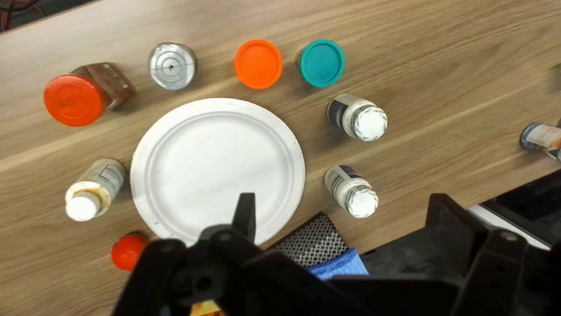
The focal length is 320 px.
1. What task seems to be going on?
Tabletop pick-and-place or sorting
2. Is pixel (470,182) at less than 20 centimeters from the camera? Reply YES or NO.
NO
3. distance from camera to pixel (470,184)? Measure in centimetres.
51.3
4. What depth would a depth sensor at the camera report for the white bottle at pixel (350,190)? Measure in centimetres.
39.3
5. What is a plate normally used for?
Holding or serving food
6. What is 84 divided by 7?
12
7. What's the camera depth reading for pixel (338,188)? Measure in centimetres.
41.0
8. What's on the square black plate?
The plate is round and white, and it's empty
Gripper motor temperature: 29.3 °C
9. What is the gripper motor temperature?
29.3 °C
